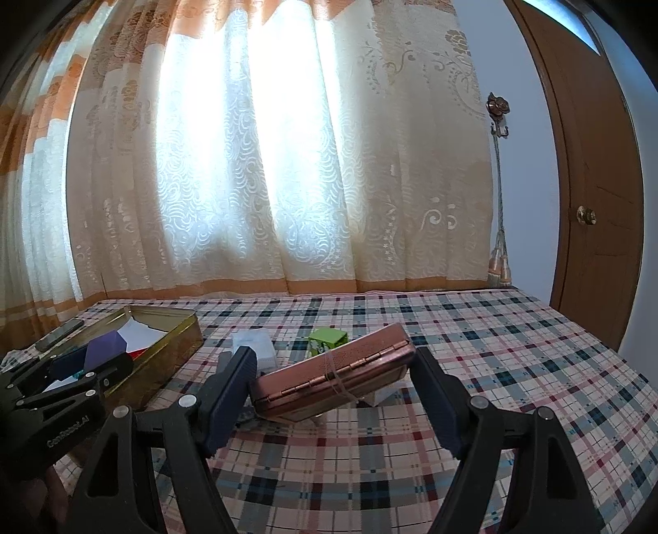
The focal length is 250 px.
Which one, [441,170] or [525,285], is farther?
[525,285]

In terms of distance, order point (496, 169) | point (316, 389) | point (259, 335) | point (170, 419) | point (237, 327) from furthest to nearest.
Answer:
point (496, 169)
point (237, 327)
point (259, 335)
point (316, 389)
point (170, 419)

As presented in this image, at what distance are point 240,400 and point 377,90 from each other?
530 millimetres

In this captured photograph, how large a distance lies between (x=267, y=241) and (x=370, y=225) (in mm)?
208

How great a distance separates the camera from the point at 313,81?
37.6 cm

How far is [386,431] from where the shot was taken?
19.1 centimetres

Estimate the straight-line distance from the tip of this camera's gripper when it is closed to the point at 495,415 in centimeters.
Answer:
8.6

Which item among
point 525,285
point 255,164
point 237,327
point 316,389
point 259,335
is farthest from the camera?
point 525,285

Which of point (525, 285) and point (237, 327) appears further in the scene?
point (525, 285)

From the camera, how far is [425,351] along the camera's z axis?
0.103 metres

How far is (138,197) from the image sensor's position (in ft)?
1.448

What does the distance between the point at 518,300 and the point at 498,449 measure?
513mm

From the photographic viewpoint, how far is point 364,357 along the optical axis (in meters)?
0.102

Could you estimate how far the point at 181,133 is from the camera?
1.361 ft

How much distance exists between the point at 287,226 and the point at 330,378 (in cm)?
42.4

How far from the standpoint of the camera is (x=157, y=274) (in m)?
0.522

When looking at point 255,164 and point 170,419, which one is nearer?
point 170,419

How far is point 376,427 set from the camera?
197 millimetres

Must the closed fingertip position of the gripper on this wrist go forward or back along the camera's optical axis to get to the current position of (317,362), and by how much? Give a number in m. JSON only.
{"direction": "back", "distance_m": 0.025}

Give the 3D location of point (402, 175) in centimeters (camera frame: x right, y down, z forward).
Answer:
(13.4, -20.4, 43.7)

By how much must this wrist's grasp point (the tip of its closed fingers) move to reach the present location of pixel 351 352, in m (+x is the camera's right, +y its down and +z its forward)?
(0.007, -0.007, -0.024)

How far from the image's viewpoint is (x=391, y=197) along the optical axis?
45.6cm

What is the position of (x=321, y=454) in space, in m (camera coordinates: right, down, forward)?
(-0.008, 0.140, 0.171)

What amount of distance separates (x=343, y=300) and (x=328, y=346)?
207 mm

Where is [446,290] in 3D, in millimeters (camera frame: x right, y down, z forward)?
(249, 17, 514)

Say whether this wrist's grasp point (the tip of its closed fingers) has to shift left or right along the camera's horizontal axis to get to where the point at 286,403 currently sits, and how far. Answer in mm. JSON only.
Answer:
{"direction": "left", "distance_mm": 20}

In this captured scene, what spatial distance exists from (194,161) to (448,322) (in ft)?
1.956
